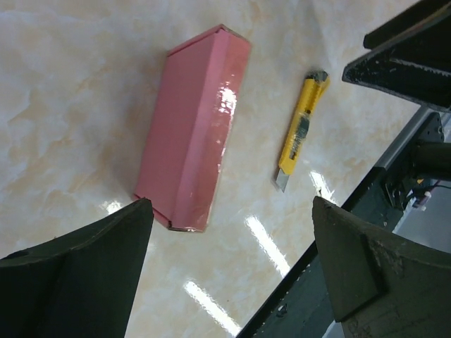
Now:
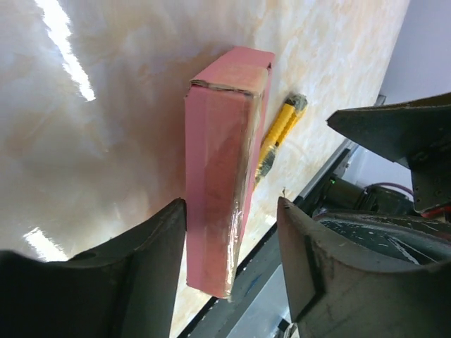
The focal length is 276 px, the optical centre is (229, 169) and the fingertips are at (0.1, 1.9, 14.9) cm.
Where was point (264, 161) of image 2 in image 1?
[298, 126]
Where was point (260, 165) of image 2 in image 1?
[295, 129]
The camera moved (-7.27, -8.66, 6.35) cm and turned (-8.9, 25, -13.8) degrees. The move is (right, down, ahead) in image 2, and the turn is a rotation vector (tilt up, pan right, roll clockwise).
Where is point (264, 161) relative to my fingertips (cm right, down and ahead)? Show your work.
In image 1: (298, 126)
Lens distortion: small
With the camera's turn undone = (298, 126) rotated by (8.9, -25, 13.8) degrees = (191, 85)
Parallax in y = 85 - 161 = -76 px
Pixels from centre = 85 - 169 = -84 px
Depth = (focal length * move down - pixels from centre * move ahead) / parallax = (276 * (-8.66) - (-84) * 6.35) / (-76) = (-2390.16 - (-533.4)) / (-76) = -1856.76 / (-76) = 24.4 cm
Right of the camera = (x - centre x) * depth / focal length = (264 - 229) * 24.4 / 276 = 3.1 cm
Down from the camera = (y - centre y) * depth / focal length = (161 - 169) * 24.4 / 276 = -0.7 cm
From the fingertips = (right, down, depth) - fingertips = (3.1, -0.7, 24.4) - (0.1, 1.9, 14.9) = (3.0, -2.6, 9.5) cm
If I closed now, would that point be between the fingertips? no
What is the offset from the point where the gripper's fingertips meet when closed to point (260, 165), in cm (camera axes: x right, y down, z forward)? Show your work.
In image 1: (295, 129)
Lens distortion: small
With the camera's turn undone = (295, 129) rotated by (8.9, -25, 13.8) degrees = (187, 87)
Parallax in y = 87 - 165 = -78 px
Pixels from centre = 87 - 169 = -82 px
Depth = (focal length * move down - pixels from centre * move ahead) / parallax = (276 * (-8.66) - (-82) * 6.35) / (-78) = (-2390.16 - (-520.7)) / (-78) = -1869.46 / (-78) = 24.0 cm
Right of the camera = (x - centre x) * depth / focal length = (260 - 229) * 24.0 / 276 = 2.7 cm
Down from the camera = (y - centre y) * depth / focal length = (165 - 169) * 24.0 / 276 = -0.3 cm
From the fingertips = (right, down, depth) - fingertips = (2.7, -0.3, 24.0) - (0.1, 1.9, 14.9) = (2.6, -2.2, 9.1) cm
If I closed now, would that point be between the fingertips? no
